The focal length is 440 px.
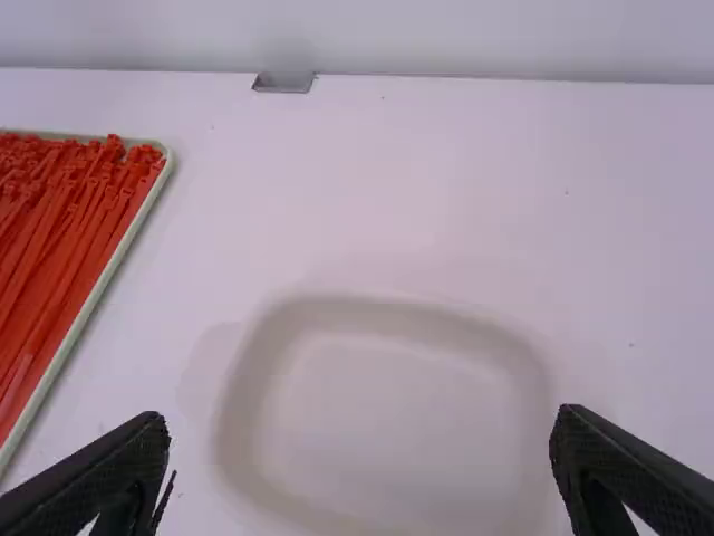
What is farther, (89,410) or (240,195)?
(240,195)

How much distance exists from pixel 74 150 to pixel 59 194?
0.066m

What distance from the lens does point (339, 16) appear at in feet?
1.380

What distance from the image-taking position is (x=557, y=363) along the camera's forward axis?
0.239 m

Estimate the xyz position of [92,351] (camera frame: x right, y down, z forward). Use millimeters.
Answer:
(-198, 58, 322)

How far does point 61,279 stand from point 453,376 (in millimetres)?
310

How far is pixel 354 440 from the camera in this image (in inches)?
10.44

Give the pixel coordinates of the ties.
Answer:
(55, 236)

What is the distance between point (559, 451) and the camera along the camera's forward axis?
0.304 ft

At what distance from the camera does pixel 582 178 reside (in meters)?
0.348

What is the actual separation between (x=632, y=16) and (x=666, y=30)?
3.3 centimetres

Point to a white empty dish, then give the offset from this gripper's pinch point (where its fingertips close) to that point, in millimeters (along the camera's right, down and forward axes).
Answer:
[380, 413], offset (13, 52, 176)

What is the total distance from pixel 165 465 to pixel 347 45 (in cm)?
44.4

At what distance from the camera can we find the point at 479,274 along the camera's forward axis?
31.5 centimetres

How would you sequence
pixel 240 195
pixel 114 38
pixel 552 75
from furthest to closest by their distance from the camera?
pixel 114 38 → pixel 552 75 → pixel 240 195

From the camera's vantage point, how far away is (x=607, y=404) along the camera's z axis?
0.853 feet

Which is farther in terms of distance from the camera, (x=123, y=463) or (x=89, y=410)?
(x=89, y=410)

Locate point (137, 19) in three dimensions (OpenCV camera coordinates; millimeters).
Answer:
(-240, -275, 470)

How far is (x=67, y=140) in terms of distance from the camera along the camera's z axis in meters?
0.430
